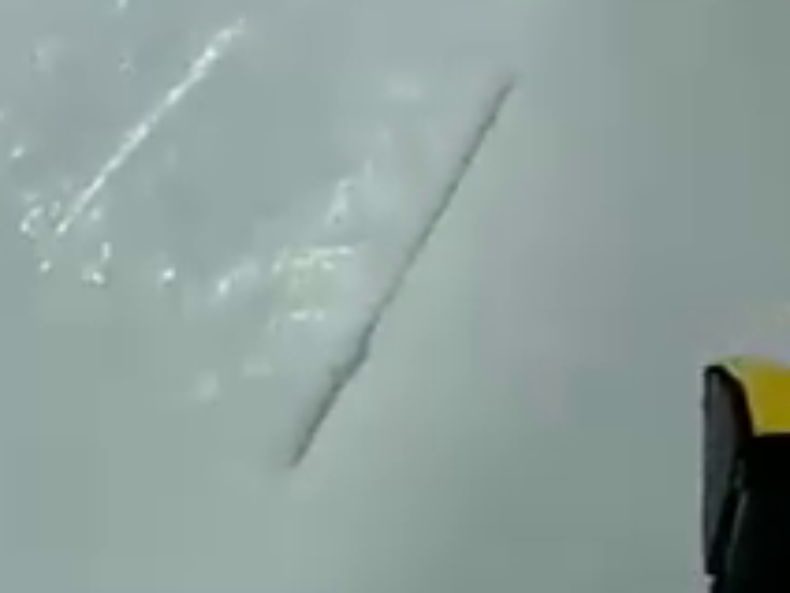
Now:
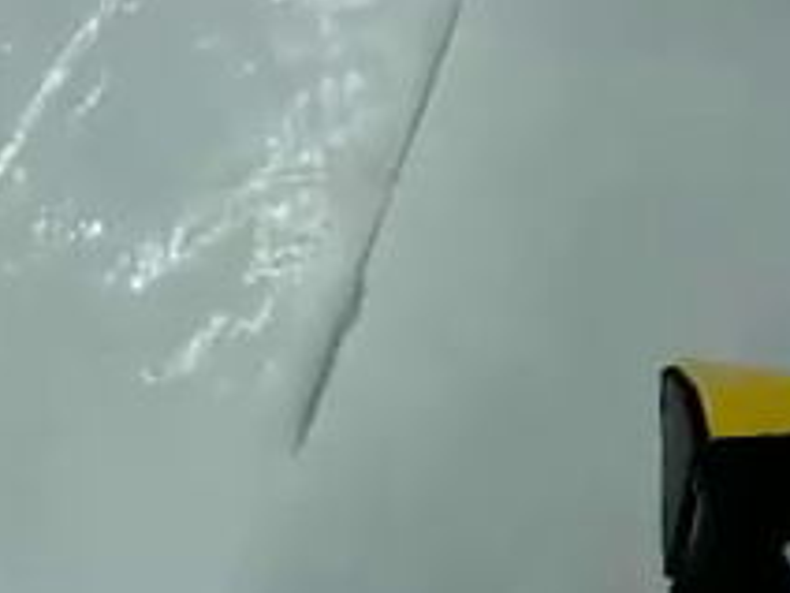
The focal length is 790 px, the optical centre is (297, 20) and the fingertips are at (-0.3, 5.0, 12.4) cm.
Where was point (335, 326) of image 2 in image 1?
[339, 373]
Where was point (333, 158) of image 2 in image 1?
[366, 229]
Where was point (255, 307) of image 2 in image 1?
[272, 352]
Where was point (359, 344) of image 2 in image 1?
[361, 390]
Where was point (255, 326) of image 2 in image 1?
[269, 367]
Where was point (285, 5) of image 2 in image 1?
[347, 89]
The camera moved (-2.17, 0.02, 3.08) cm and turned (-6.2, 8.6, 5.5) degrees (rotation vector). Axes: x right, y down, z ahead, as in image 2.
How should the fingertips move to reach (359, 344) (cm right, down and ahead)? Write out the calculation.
In image 1: (361, 390)
Lens distortion: large, but it mostly cancels out here
Corrected for the turn = (361, 390) rotated by (6.2, -8.6, -5.5) degrees = (272, 287)
Shift in x = 272 − 359 = -87 px
Pixels from centre = 272 − 297 = -25 px
Depth = (focal length × move right − pixels from centre × move ahead) ÷ shift = (790 × (-2.17) − (-25) × 3.08) ÷ (-87) = (-1714.3 − (-77)) ÷ (-87) = -1637.3 ÷ (-87) = 18.8 cm
Right of the camera ≈ 1.6 cm
Down from the camera ≈ 8.2 cm
Offset = (right, down, depth) − fingertips = (1.6, 8.2, 18.8) − (-0.3, 5.0, 12.4) = (1.9, 3.2, 6.4) cm
Between the fingers? no
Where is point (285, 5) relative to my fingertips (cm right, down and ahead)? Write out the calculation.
In image 1: (347, 89)
Lens distortion: small
Corrected for the turn = (347, 89) rotated by (6.2, -8.6, -5.5) degrees = (231, 4)
Shift in x = 231 − 285 = -54 px
Pixels from centre = 231 − 297 = -66 px
Depth = (focal length × move right − pixels from centre × move ahead) ÷ shift = (790 × (-2.17) − (-66) × 3.08) ÷ (-54) = (-1714.3 − (-203.28)) ÷ (-54) = -1511.02 ÷ (-54) = 28.0 cm
Right of the camera = (x − centre x) × depth ÷ focal length = (285 − 297) × 28.0 ÷ 790 = -0.4 cm
Down from the camera = (y − centre y) × depth ÷ focal length = (5 − 20) × 28.0 ÷ 790 = -0.5 cm
Offset = (right, down, depth) − fingertips = (-0.4, -0.5, 28.0) − (-0.3, 5.0, 12.4) = (-0.1, -5.5, 15.6) cm
Between the fingers? no
